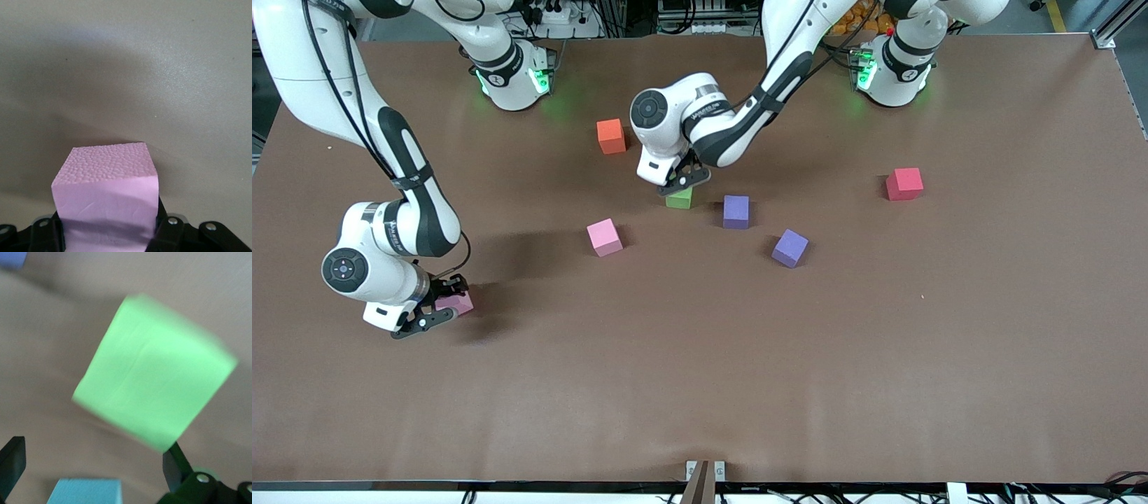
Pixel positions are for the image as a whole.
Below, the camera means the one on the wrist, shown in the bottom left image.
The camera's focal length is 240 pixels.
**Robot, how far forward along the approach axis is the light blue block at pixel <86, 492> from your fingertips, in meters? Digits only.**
0.033

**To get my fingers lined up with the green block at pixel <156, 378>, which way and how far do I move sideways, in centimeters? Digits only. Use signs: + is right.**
3.3

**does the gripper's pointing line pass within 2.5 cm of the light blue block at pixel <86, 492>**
No.

